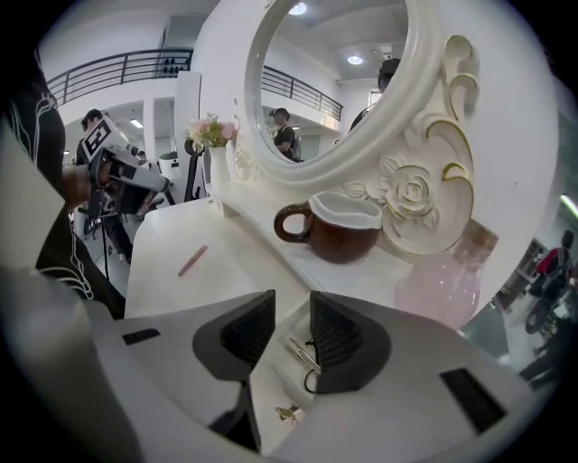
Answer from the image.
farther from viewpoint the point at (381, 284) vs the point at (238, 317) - the point at (381, 284)
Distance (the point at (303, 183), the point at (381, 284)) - 22 centimeters
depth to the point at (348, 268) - 16 centimeters
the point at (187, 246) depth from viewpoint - 30 centimeters
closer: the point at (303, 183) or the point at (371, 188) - the point at (371, 188)
